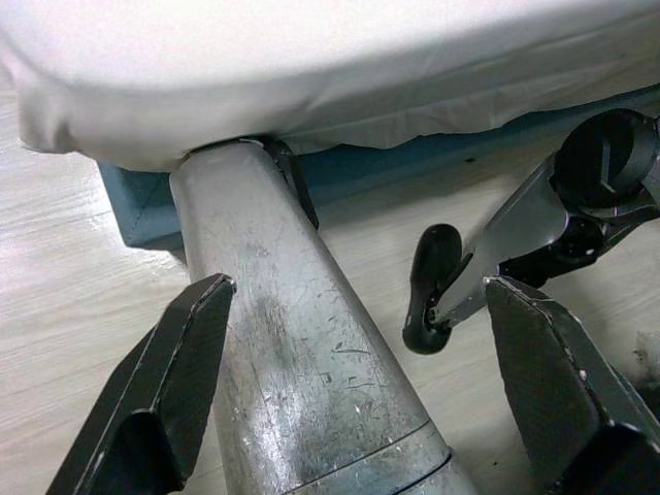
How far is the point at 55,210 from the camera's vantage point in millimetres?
519

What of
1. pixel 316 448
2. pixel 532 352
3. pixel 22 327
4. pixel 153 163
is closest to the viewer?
pixel 532 352

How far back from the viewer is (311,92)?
223 mm

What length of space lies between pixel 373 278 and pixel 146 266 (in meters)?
0.31

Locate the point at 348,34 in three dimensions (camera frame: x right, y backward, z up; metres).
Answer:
(0.006, -0.199, 0.102)

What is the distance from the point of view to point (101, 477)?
6.1 cm

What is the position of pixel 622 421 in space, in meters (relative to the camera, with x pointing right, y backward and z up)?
(0.044, -0.065, -0.027)

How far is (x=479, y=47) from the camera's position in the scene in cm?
23.5

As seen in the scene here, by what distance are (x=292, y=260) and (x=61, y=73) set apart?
130 millimetres

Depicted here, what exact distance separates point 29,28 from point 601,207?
39.2 centimetres

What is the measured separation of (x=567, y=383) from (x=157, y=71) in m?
0.19

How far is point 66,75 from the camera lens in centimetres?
18.0

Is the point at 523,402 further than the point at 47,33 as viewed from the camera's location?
No

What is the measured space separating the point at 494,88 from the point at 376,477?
11.45 inches

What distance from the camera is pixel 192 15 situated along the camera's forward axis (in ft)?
0.58

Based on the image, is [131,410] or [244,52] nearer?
[131,410]

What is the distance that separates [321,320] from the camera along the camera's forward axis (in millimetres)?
147

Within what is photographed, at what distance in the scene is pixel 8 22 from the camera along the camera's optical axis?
176 millimetres

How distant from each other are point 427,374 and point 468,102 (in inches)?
16.23

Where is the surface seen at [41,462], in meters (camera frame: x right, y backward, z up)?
(-0.341, -0.487, -0.249)

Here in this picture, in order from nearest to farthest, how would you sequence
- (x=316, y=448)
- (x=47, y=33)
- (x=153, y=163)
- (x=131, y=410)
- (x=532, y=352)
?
(x=131, y=410) → (x=532, y=352) → (x=316, y=448) → (x=47, y=33) → (x=153, y=163)

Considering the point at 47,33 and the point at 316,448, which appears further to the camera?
the point at 47,33

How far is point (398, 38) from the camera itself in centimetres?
20.8
